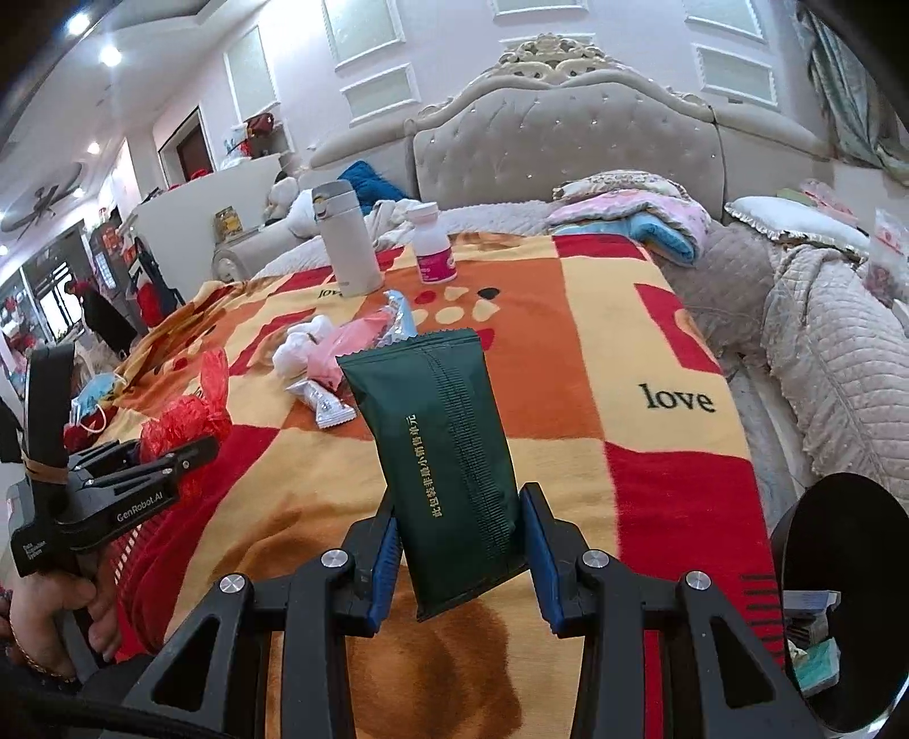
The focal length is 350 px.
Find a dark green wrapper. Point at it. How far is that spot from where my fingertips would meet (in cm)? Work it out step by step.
Where the fingertips would meet: pixel (459, 500), depth ≈ 12.9 cm
Dark green wrapper: pixel (439, 449), depth ≈ 10.4 cm
Forward = object depth − fingertip depth = 10.4 − 12.9 = -2.5 cm
Right of the fingertips ≈ -0.6 cm
Down from the fingertips ≈ -2.3 cm
Distance = √(forward² + right² + down²) = √((-2.5)² + (-0.6)² + (-2.3)²) = 3.4 cm
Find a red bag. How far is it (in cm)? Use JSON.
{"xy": [191, 409], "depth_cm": 20.4}
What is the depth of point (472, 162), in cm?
133.1
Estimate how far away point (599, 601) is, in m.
0.063
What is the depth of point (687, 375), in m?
0.224
